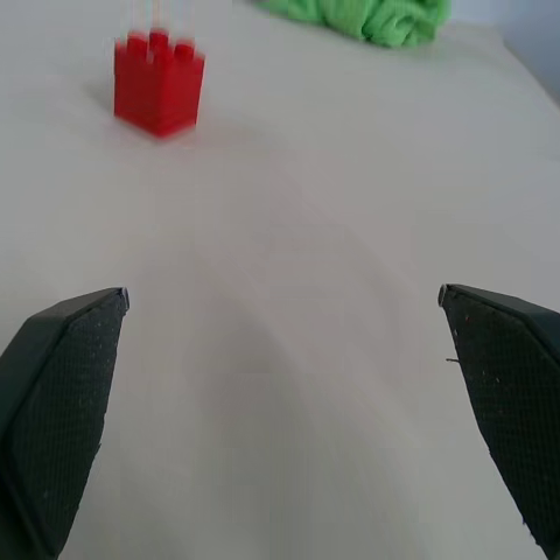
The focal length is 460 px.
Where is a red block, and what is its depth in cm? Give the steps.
Pixel: (156, 72)
Endpoints: (116, 83), (201, 83)
Size in the image = 201 - 116 = 85 px
True size ≈ 4.7 cm
Depth = focal length · true size / size in the image = 460 · 4.7 / 85 = 25.4 cm
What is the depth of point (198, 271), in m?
0.178
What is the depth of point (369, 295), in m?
0.185
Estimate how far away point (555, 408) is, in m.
0.066
